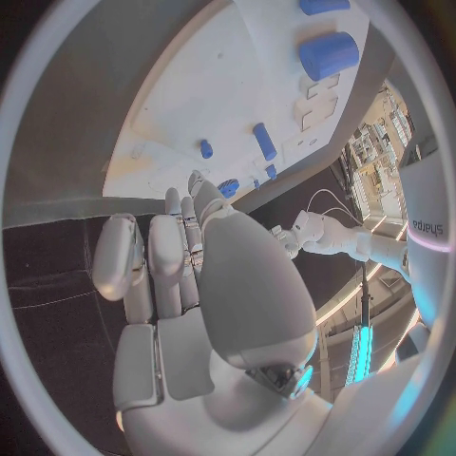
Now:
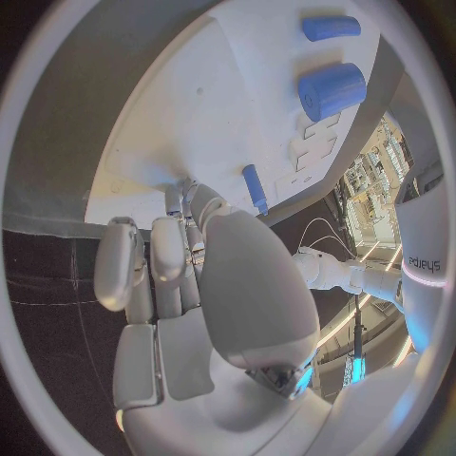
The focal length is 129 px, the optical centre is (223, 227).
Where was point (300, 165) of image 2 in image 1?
[305, 125]
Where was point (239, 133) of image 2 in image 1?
[250, 94]
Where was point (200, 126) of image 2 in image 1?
[218, 87]
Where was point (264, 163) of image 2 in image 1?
[272, 124]
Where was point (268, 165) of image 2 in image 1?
[276, 126]
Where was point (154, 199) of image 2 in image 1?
[172, 164]
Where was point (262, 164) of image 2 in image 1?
[271, 123]
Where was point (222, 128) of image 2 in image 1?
[236, 89]
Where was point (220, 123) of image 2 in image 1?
[235, 84]
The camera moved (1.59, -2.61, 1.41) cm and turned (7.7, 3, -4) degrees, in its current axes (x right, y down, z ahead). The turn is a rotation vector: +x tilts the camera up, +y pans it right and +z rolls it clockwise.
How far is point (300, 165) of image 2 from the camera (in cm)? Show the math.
Match in image 1: (305, 125)
Lens distortion: too large to triangulate
Depth ≈ 16.4 cm
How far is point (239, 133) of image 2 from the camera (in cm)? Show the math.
Match in image 1: (250, 94)
Lens distortion: too large to triangulate
Depth ≈ 11.6 cm
